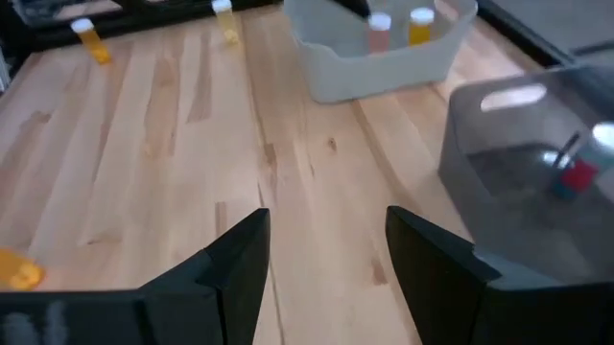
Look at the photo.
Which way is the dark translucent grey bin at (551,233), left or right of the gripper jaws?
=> Right, judging by the image.
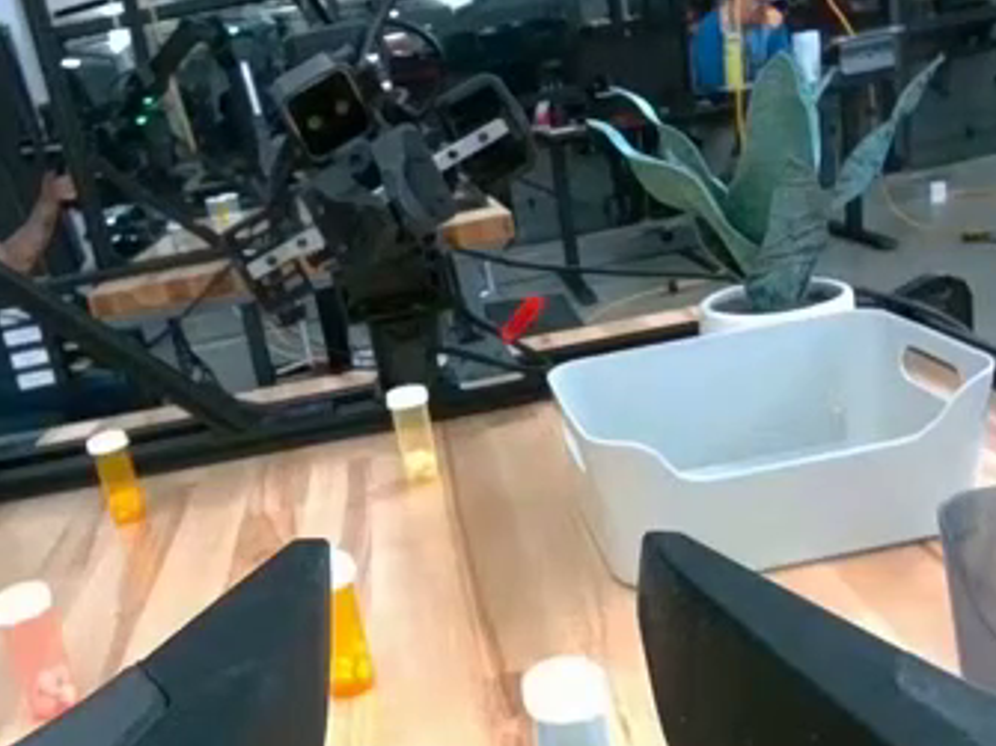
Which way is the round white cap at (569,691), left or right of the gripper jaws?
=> Right, judging by the image.
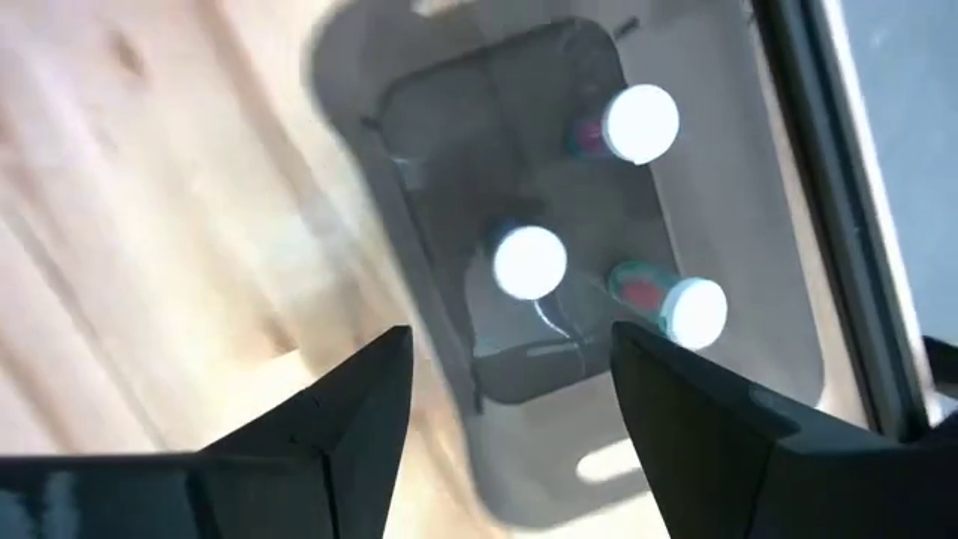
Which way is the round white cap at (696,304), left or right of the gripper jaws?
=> Right, judging by the image.
